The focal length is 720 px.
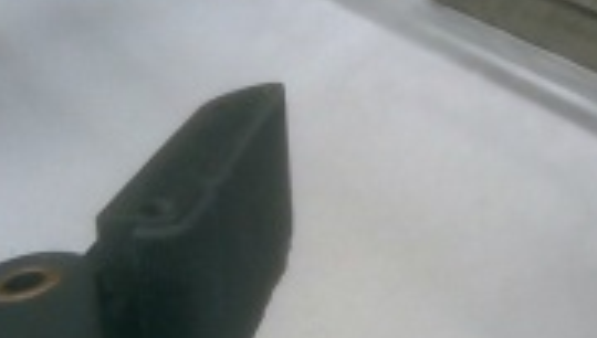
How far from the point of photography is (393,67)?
0.944 ft

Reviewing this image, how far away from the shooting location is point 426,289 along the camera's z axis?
0.224 m

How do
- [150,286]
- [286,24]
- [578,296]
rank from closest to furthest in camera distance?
[150,286], [578,296], [286,24]

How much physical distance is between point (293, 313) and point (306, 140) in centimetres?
7.1

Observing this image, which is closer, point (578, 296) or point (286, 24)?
point (578, 296)

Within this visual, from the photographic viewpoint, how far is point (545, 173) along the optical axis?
232mm

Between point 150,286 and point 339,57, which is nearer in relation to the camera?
point 150,286

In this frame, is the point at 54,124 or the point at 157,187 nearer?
the point at 157,187

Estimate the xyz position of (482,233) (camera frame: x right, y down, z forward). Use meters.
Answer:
(0.059, 0.021, 0.229)

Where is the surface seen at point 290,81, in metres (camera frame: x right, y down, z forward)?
(-0.003, -0.037, 0.305)

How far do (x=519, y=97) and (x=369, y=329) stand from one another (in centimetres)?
10.0

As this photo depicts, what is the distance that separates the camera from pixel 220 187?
76 millimetres

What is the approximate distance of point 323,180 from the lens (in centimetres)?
26.7

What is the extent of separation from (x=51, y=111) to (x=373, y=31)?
149 millimetres

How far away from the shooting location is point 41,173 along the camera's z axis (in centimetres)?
32.3

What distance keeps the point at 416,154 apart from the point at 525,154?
3.9cm

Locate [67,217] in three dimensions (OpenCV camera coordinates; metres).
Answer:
(-0.086, 0.017, 0.302)

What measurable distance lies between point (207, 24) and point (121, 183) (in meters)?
0.091

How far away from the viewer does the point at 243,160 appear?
0.270 feet

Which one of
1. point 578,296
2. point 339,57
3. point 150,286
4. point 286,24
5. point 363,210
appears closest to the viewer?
point 150,286

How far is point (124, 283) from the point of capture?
72mm

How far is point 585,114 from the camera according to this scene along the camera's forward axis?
0.788 feet

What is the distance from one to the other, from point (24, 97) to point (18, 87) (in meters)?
0.010
